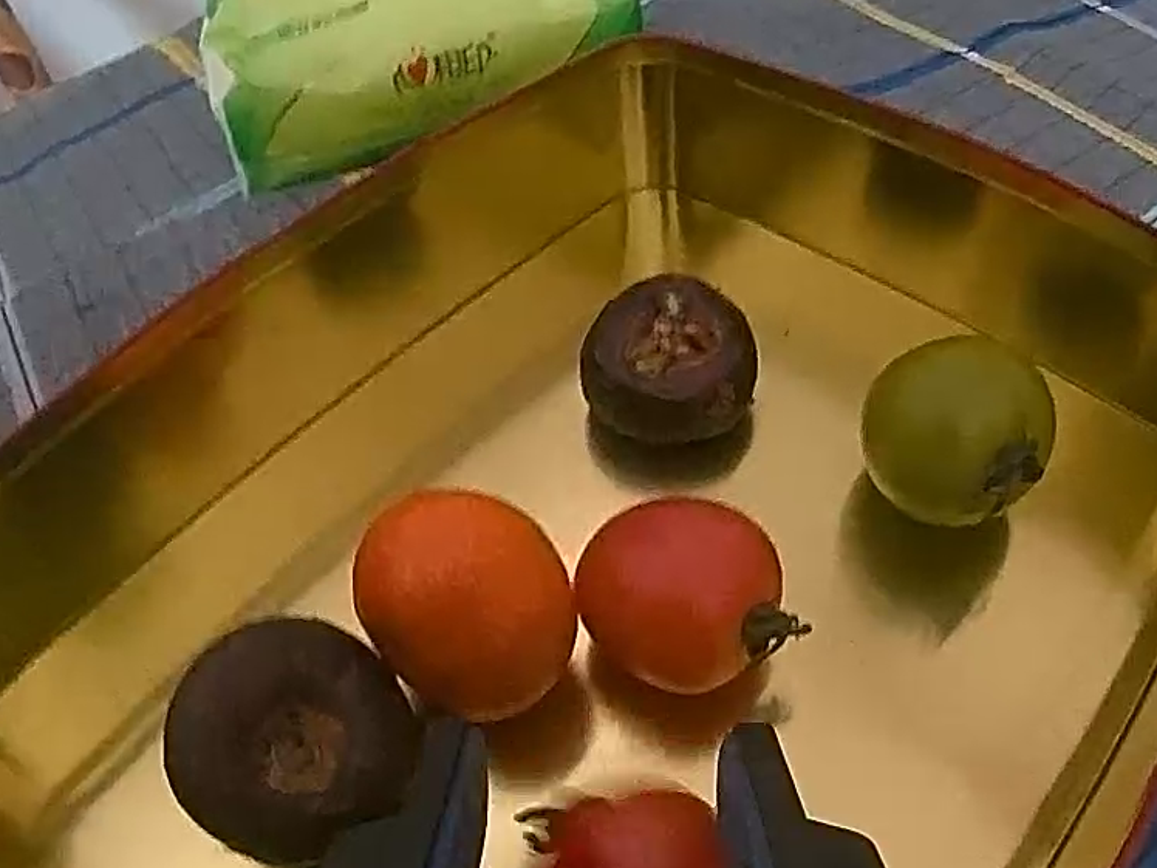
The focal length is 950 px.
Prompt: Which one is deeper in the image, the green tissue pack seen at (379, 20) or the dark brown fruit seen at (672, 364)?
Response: the green tissue pack

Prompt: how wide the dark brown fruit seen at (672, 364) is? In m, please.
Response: around 0.036m

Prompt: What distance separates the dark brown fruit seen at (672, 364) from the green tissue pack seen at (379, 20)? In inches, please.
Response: around 5.8in

